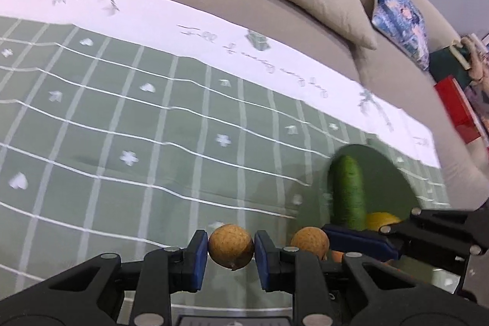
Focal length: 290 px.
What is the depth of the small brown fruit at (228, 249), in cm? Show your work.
True span: about 2.2 cm
Edges: (221, 265), (241, 227)
Span in the image = sqrt((241 - 221)^2 + (265 - 227)^2) = 43 px
Distance from the camera = focal length * true span / span in the image = 290 * 2.2 / 43 = 14.8 cm
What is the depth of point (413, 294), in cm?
6.2
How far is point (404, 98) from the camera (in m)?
0.681
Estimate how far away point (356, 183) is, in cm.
28.3
